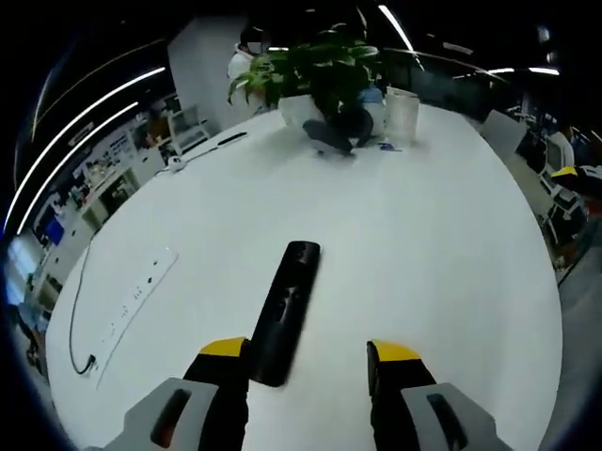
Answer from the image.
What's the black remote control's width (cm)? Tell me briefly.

3.9 cm

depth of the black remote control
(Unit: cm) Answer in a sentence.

Its depth is about 17.3 cm.

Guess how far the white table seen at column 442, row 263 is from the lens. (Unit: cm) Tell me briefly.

Roughly 19.1 cm.

